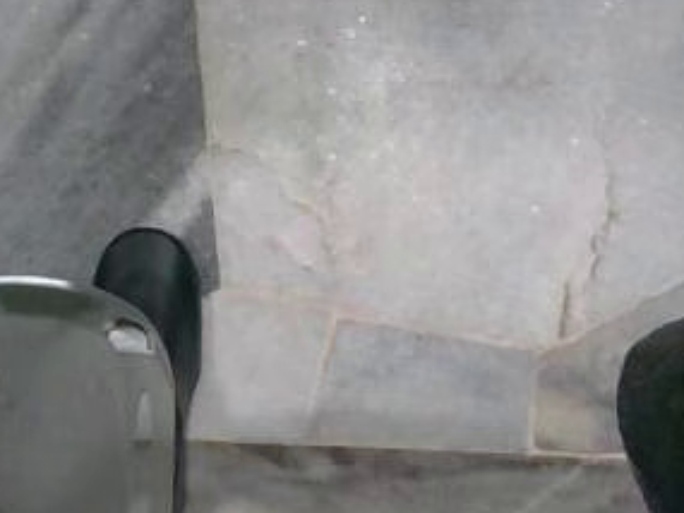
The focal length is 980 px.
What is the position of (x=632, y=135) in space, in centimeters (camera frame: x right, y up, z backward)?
(18.3, 7.7, -66.1)

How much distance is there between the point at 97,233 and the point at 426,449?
26.0 cm

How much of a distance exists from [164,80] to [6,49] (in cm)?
10.3

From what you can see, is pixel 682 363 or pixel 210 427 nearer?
pixel 682 363

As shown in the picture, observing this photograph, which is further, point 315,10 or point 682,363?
point 315,10

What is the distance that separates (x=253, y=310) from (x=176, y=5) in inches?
7.91

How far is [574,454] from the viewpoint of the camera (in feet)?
2.191

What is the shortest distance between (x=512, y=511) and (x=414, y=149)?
251mm

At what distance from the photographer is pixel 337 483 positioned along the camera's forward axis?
657mm

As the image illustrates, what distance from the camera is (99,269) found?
0.619 m

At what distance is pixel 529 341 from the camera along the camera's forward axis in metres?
0.659

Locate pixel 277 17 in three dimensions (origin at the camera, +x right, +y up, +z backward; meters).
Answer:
(-0.043, 0.152, -0.632)

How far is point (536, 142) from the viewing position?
2.147 ft

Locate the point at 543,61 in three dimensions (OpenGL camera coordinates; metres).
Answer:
(0.125, 0.124, -0.653)

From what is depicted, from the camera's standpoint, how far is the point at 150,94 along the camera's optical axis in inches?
24.56

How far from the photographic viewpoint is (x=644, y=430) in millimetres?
101

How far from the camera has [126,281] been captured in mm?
605

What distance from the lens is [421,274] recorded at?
649 millimetres

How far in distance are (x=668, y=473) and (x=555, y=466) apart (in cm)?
59.6

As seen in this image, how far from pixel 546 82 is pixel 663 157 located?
0.090m

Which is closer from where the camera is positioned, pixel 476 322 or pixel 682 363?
pixel 682 363
